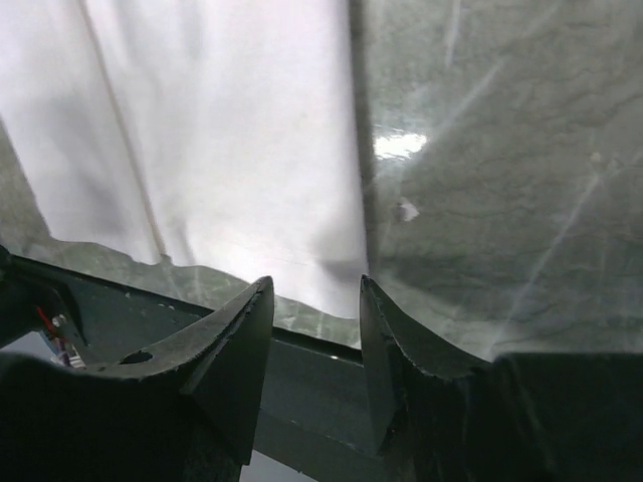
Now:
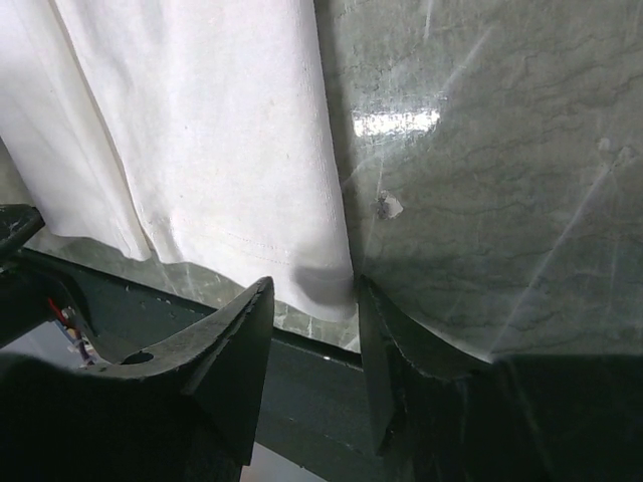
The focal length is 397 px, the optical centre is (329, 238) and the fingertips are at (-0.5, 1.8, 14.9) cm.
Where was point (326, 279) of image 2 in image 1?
[343, 279]
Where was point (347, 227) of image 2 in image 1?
[365, 229]
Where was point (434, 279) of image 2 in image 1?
[444, 277]
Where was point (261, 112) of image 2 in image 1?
[292, 124]
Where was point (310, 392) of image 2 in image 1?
[315, 392]
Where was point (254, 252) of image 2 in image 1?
[272, 254]
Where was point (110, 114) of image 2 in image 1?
[136, 123]
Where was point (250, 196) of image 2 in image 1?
[273, 201]
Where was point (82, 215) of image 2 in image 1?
[91, 220]
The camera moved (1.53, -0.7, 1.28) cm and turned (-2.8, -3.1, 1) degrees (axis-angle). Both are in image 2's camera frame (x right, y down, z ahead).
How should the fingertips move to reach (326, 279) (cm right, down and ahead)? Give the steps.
Same point in image 1: (343, 279)
Lens distortion: small
Corrected for the turn = (343, 279) rotated by (2.8, 3.1, -1) degrees = (365, 259)
Shift in x = 365 - 326 = 39 px
Pixels from centre = 365 - 329 = 36 px
Depth = (focal length * move right - pixels from centre * move ahead) / shift = (397 * 1.53 - 36 * 1.28) / 39 = (607.41 - 46.08) / 39 = 561.33 / 39 = 14.4 cm
Right of the camera = (x - centre x) * depth / focal length = (326 - 329) * 14.4 / 397 = -0.1 cm
Down from the camera = (y - centre y) * depth / focal length = (279 - 238) * 14.4 / 397 = 1.5 cm
From the fingertips = (right, down, depth) - fingertips = (-0.1, 1.5, 14.4) - (-0.5, 1.8, 14.9) = (0.4, -0.3, -0.5) cm
Would closing now pinch that exact spot? yes
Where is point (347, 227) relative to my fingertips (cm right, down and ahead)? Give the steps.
Same point in image 1: (365, 229)
Lens distortion: small
Corrected for the turn = (365, 229) rotated by (2.8, 3.1, -1) degrees = (387, 209)
Shift in x = 387 - 347 = 40 px
Pixels from centre = 387 - 329 = 58 px
Depth = (focal length * move right - pixels from centre * move ahead) / shift = (397 * 1.53 - 58 * 1.28) / 40 = (607.41 - 74.24) / 40 = 533.17 / 40 = 13.3 cm
Right of the camera = (x - centre x) * depth / focal length = (347 - 329) * 13.3 / 397 = 0.6 cm
Down from the camera = (y - centre y) * depth / focal length = (227 - 238) * 13.3 / 397 = -0.4 cm
From the fingertips = (right, down, depth) - fingertips = (0.6, -0.4, 13.3) - (-0.5, 1.8, 14.9) = (1.1, -2.2, -1.6) cm
Would closing now pinch that exact spot? no
